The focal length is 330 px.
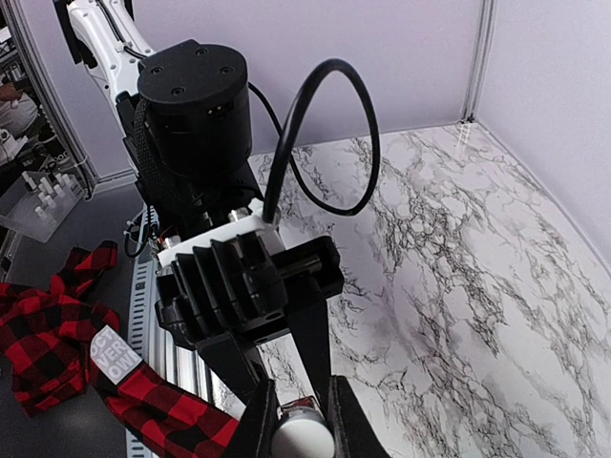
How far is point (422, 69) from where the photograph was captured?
0.709 metres

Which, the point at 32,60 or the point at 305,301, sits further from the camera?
the point at 32,60

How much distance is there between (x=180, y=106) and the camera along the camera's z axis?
0.137m

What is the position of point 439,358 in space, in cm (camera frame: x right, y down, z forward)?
(18.9, 17.6, 38.7)

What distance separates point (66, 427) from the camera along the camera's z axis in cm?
33.7

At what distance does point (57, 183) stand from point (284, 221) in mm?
564

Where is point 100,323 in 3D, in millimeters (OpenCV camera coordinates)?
(-267, 133, 379)

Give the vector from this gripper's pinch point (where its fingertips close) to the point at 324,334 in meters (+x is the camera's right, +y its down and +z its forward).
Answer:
(0.012, 0.000, 0.058)

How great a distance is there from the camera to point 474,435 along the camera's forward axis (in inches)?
12.17

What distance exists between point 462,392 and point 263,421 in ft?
1.295

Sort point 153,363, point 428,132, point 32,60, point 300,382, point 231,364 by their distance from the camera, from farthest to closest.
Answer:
point 428,132 → point 32,60 → point 153,363 → point 300,382 → point 231,364

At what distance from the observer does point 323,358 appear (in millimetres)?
151

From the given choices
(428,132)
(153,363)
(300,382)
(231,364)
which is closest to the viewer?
(231,364)

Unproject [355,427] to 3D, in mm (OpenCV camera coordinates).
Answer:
(13, 45, 64)

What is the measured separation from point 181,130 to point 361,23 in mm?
628

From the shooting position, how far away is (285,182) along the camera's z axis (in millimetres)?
649

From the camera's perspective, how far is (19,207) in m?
0.683

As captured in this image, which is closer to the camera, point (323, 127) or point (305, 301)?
point (305, 301)

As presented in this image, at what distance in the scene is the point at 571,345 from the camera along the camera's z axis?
1.168ft

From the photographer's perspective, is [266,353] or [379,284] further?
[379,284]

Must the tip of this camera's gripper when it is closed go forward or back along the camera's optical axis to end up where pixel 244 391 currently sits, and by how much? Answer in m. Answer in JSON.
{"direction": "forward", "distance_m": 0.051}

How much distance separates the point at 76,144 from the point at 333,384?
31.49 inches

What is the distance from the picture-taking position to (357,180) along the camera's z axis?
63.4 cm

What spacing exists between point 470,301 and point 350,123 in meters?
0.501

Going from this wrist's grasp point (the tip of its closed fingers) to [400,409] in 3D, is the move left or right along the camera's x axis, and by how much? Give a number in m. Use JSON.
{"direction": "right", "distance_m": 0.125}

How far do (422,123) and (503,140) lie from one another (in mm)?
228

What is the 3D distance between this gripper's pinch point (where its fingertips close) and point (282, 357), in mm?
341
